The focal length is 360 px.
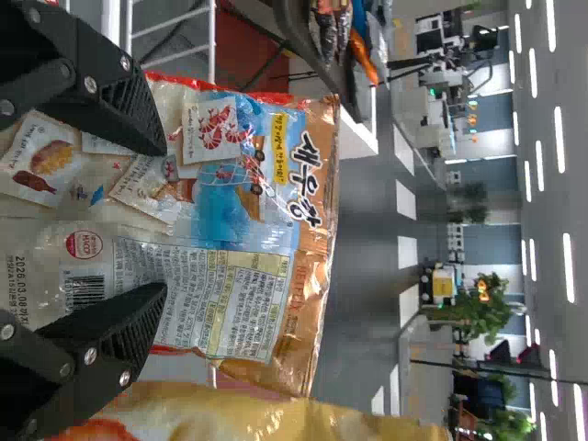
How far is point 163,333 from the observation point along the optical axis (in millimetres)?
164

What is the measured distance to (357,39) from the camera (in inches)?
51.56

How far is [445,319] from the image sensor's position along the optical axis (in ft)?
22.107

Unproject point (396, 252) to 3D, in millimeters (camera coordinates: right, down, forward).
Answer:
(1473, 508, 5428)

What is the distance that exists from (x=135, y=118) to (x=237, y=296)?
87mm

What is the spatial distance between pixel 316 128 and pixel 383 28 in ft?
5.095

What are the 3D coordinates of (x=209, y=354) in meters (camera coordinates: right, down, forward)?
(-0.041, 0.063, 0.168)

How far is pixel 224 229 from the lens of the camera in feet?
0.555

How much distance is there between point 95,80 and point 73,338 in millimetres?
80

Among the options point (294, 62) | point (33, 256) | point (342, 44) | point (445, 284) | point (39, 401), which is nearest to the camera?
point (39, 401)

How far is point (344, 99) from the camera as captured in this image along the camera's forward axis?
1.316 meters

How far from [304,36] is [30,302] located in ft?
3.294

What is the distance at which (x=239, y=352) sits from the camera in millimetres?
170

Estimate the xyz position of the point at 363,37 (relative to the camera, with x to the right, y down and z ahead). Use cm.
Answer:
(24.8, -69.0, 136.8)

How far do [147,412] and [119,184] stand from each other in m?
0.112

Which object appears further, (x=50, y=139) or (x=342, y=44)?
(x=342, y=44)

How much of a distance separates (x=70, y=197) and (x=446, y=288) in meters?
7.559

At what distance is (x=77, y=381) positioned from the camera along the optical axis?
4.11 inches

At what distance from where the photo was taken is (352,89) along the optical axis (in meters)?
1.356

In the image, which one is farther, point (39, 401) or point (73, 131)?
point (73, 131)

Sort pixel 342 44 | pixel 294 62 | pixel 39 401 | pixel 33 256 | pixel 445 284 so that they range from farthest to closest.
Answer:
pixel 445 284
pixel 294 62
pixel 342 44
pixel 33 256
pixel 39 401

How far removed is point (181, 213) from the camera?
0.167 m

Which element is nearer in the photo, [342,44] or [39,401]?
[39,401]
